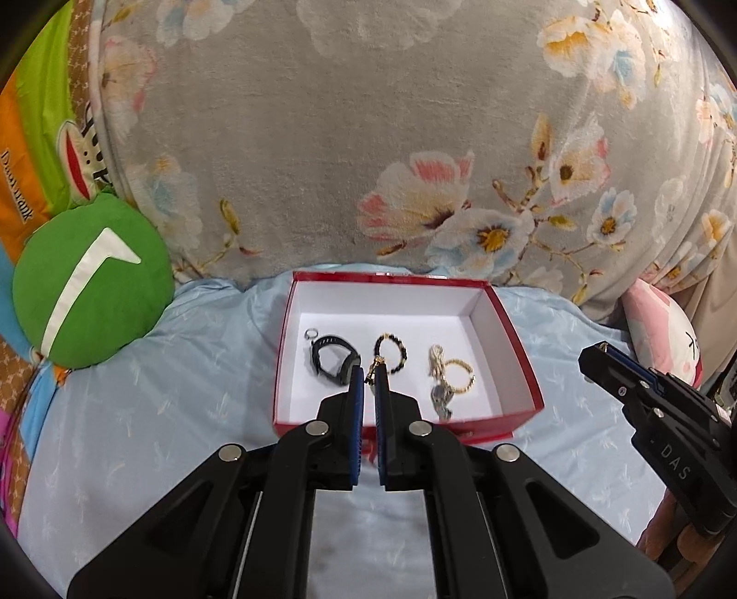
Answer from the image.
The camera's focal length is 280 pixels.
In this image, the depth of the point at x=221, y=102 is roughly 28.1 cm.
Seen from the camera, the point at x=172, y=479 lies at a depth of 23.0 cm.
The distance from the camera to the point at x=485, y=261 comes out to 53.9 cm.
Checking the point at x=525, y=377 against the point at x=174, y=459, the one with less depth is the point at x=174, y=459.
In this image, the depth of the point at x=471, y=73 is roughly 27.2 cm.
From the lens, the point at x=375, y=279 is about 44.4 cm away.
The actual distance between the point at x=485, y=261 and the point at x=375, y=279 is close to 25.0 cm.
